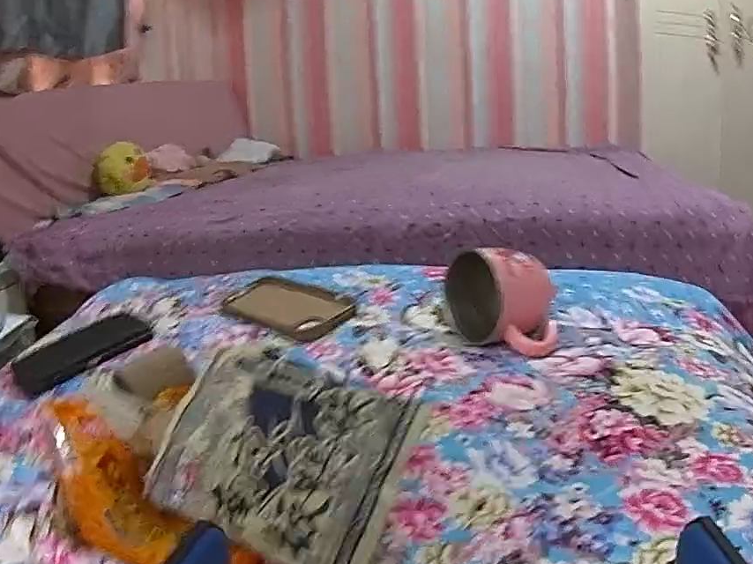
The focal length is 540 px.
the pink mug located at (500, 295) breadth: 8.9 cm
estimated depth of the pink mug located at (500, 295): 40.2 cm
